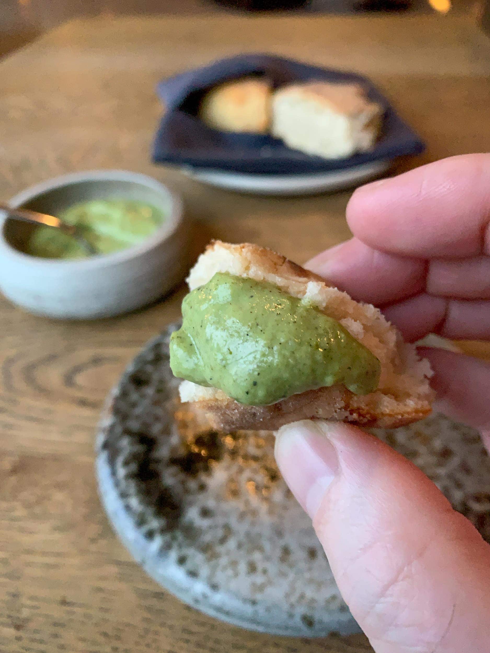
**Tell me how far it is between the spot at pixel column 183, row 140 and the spot at pixel column 97, row 329. Report lengths in mm. Roughly is fine.**
142 millimetres

**The green sauce in bowl vs the spot at pixel column 183, row 140, which is nearer the lens?**
The green sauce in bowl

**the camera and the spot at pixel column 97, row 329 less than 600 millimetres apart?**
Yes

